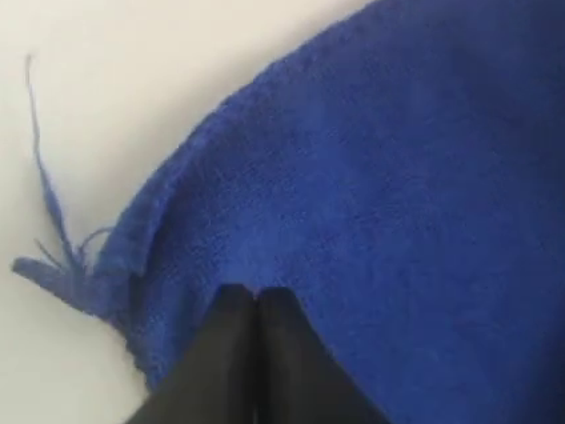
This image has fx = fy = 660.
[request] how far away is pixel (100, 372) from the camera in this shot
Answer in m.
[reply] It's about 0.165 m away.
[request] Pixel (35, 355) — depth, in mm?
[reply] 163 mm, roughly.
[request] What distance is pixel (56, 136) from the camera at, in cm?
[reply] Its depth is about 16.2 cm.
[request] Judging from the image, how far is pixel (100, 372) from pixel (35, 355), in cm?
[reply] I get 1.6 cm.
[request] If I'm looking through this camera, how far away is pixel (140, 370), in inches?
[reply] About 6.5 in.
